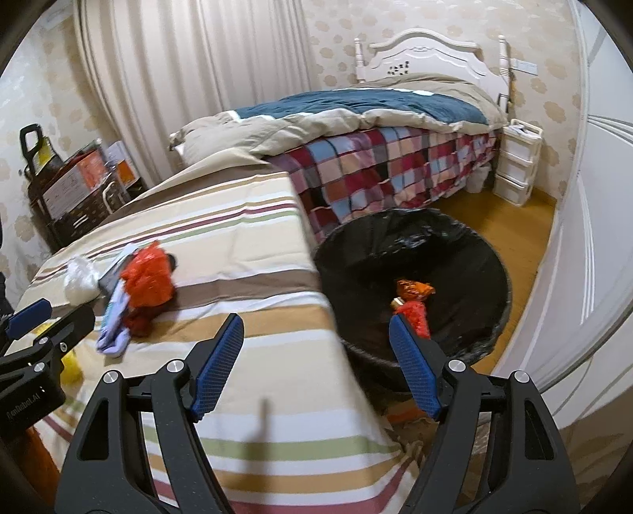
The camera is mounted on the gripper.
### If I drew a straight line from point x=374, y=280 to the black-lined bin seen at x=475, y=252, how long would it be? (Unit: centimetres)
Straight line: 17.2 cm.

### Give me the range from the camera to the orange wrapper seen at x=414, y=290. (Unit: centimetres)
The depth is 36.5 cm.

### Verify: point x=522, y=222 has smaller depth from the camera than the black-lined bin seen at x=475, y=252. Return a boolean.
False

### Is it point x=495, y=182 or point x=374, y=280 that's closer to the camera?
Point x=374, y=280 is in front.

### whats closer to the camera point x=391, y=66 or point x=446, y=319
Point x=446, y=319, by the look of it.

